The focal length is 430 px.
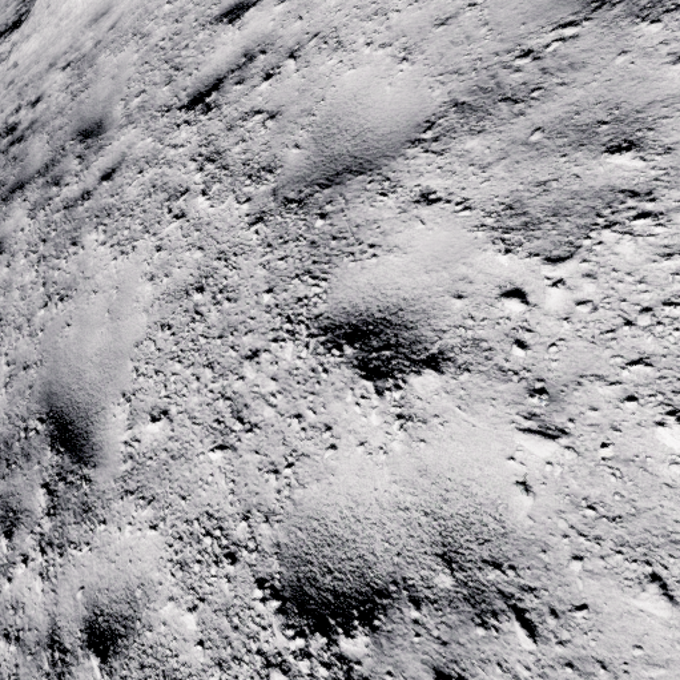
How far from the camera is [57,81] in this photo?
7.32 metres

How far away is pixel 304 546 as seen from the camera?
1767 mm

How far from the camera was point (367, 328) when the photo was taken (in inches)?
78.1

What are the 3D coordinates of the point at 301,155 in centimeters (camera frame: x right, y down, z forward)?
(-25, -119, 274)

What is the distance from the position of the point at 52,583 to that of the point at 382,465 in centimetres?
224

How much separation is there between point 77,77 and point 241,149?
5.57m

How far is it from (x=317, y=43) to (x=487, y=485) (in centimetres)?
323

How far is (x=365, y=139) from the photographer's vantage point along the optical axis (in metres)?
2.47

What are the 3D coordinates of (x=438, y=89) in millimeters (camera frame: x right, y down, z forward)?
(527, -1346, 2309)

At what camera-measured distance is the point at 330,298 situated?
216cm

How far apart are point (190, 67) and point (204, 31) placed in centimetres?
51

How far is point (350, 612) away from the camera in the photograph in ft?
5.19

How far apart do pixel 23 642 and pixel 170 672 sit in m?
1.26

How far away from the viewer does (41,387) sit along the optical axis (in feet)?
11.2

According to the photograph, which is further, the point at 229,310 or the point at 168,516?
the point at 229,310

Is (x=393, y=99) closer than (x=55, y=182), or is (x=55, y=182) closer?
(x=393, y=99)

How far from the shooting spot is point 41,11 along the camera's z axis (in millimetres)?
11802

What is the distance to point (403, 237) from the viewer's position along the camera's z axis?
206cm

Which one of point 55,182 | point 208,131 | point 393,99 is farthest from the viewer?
point 55,182

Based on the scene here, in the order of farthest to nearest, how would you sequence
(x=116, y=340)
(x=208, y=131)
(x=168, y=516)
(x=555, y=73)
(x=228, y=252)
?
(x=208, y=131)
(x=116, y=340)
(x=228, y=252)
(x=168, y=516)
(x=555, y=73)

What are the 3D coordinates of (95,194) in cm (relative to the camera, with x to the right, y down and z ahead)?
(-255, -151, 437)

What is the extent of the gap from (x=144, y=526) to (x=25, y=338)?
270 cm

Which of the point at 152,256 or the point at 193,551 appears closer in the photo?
the point at 193,551
